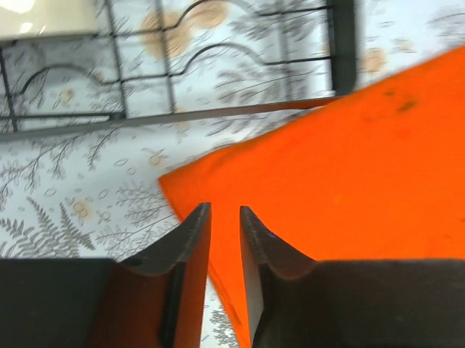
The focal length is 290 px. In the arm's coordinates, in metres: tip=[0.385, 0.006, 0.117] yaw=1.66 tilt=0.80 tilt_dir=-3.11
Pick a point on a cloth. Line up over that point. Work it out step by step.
Cloth: at (359, 179)
Where the gripper would land: (220, 189)
Offset right in the picture ≈ 0.120 m
Offset up in the picture ≈ 0.008 m
Picture right, in the arm's axes = (cos(yaw), sin(yaw)) = (cos(1.66), sin(1.66)) = (-0.089, 0.996)
Picture up, in the arm's axes = (-sin(yaw), cos(yaw)) = (-0.996, -0.089)
Move = offset right × picture right + offset up × picture up = 0.120 × (-0.089, 0.996) + 0.008 × (-0.996, -0.089) = (-0.019, 0.119) m
Goal = tip + move = (0.385, 0.006) + (-0.019, 0.119) = (0.366, 0.125) m
Length of the move = √((-0.019)² + 0.119²) = 0.121 m
Already lined up (within 0.02 m)? 0.121 ≥ 0.02, so no
